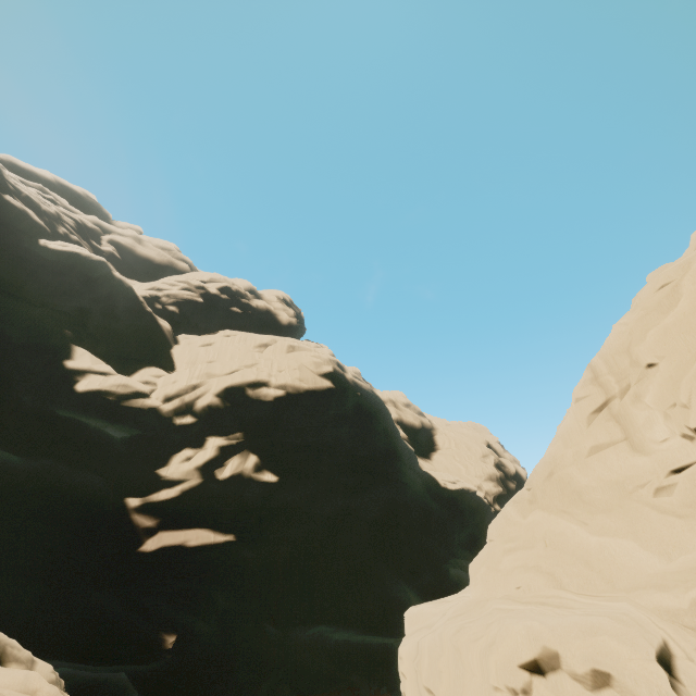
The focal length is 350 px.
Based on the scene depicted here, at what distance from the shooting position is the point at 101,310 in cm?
4600

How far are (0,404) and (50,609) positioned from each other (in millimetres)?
18124

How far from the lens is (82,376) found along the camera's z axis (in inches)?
1339

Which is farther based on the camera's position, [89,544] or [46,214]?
[46,214]

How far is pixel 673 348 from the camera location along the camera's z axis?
14266mm

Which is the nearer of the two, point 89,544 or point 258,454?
point 89,544

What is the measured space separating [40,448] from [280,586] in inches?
925

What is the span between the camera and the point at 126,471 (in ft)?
104

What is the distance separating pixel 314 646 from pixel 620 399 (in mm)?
34659

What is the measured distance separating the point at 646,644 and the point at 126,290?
56.2 m

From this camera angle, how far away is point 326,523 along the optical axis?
38219 mm

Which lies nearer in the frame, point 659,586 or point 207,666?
point 659,586

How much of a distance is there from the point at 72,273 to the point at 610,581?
193ft

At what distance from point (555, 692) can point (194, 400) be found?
35.9 m

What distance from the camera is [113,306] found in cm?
4638

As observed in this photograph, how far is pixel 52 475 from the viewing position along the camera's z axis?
2566cm

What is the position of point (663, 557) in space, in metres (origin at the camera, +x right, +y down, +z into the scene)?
(10.38, 6.88, 11.43)

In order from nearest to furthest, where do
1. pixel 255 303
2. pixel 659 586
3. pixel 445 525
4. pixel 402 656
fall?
pixel 659 586 < pixel 402 656 < pixel 445 525 < pixel 255 303

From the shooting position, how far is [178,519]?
99.4 feet

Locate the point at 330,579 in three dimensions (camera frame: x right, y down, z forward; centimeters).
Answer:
(-176, 2266, 3412)

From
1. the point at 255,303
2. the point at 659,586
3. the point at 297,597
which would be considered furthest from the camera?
the point at 255,303

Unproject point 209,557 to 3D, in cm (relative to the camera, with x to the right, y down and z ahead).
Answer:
(-1208, 1823, 3031)

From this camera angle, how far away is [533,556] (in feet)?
45.4
